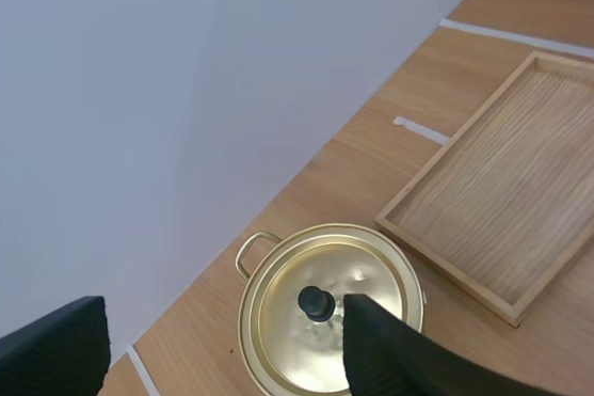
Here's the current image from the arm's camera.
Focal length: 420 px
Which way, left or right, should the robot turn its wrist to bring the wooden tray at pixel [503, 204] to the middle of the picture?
Right
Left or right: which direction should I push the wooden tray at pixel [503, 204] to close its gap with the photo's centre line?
Left
